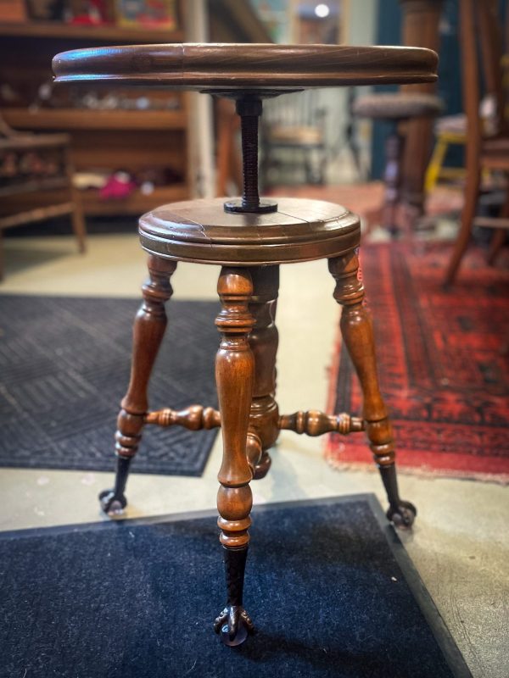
camera to the wooden stool top at x=246, y=67 distance pls
Give it in meters. 0.626
How far is the turned wooden leg at x=234, y=446 from where the picture was taken? Give it in meters. 0.716
Set the gripper width for the ball and claw foot at x=233, y=625: how wide is it? Give it in meters. 0.038
If you measured the antique wooden furniture at x=248, y=273 with a tape, what would you get along its longest side? Give it in meters. 0.522
Could you check which is nearer to the camera, the wooden stool base at x=252, y=402 or the antique wooden furniture at x=248, y=273? antique wooden furniture
The circular base plate is how far from the camera? Give it in meters. 0.759
Which is of larger size, the circular base plate or the wooden stool top at x=246, y=67? wooden stool top
